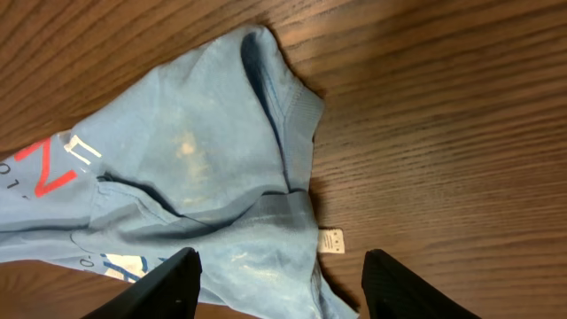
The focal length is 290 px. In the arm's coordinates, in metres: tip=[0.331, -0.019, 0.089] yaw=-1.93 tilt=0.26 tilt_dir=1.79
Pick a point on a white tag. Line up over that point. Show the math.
White tag: pixel (331, 239)
Spot straight below the gripper: (316, 132)
Error right in the image: about 0.017 m
Error up in the image: about -0.089 m
Image right, in the arm's axes = (cos(yaw), sin(yaw)) = (cos(-1.93), sin(-1.93)) = (-0.352, -0.936)
Image up, in the arm's axes = (-sin(yaw), cos(yaw)) = (0.936, -0.352)
Move = error right * image right + error up * image up = 0.017 * (-0.352, -0.936) + (-0.089) * (0.936, -0.352) = (-0.089, 0.015) m
Target = tip + move = (0.331, -0.019) + (-0.089, 0.015) = (0.242, -0.004) m
Distance to move = sqrt((-0.089)^2 + 0.015^2) = 0.090 m
Already lined up (within 0.02 m)? 0.090 >= 0.02, so no
